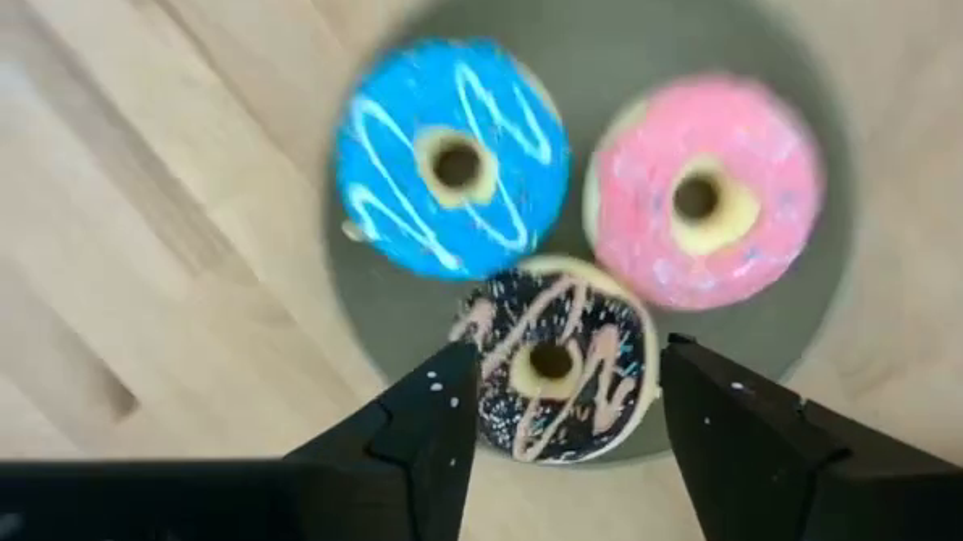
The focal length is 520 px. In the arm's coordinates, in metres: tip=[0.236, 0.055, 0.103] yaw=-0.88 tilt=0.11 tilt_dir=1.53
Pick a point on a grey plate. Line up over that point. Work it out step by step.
Grey plate: pixel (679, 18)
Going straight down, the gripper lands at: (566, 238)
Gap right in the picture ≈ 0.037 m
Gap up in the picture ≈ 0.080 m
Picture right, in the arm's axes = (cos(yaw), sin(yaw)) = (cos(-0.88), sin(-0.88)) = (0.637, -0.771)
Picture up, in the arm's axes = (-sin(yaw), cos(yaw)) = (0.771, 0.637)
Move = gap right · picture right + gap up · picture up = 0.037 · (0.637, -0.771) + 0.080 · (0.771, 0.637) = (0.085, 0.022) m
Target = tip + move = (0.236, 0.055) + (0.085, 0.022) = (0.321, 0.077) m
Distance to move = √(0.085² + 0.022²) = 0.088 m
Already lined up (within 0.02 m)? 0.088 ≥ 0.02, so no
